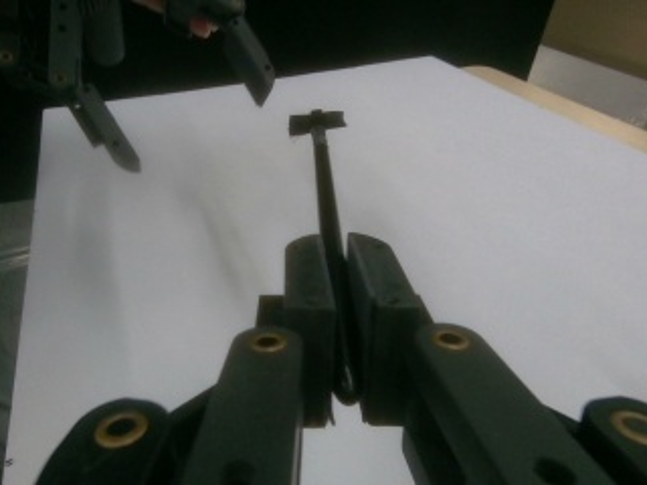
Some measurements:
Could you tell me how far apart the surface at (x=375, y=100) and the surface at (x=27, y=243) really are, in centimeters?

Just about 128 cm.

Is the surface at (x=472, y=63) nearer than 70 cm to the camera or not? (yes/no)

No.

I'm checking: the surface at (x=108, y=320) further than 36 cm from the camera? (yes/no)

No.

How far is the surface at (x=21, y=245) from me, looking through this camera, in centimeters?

Depth: 129 cm.

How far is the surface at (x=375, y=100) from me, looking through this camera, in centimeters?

It's 49 cm away.

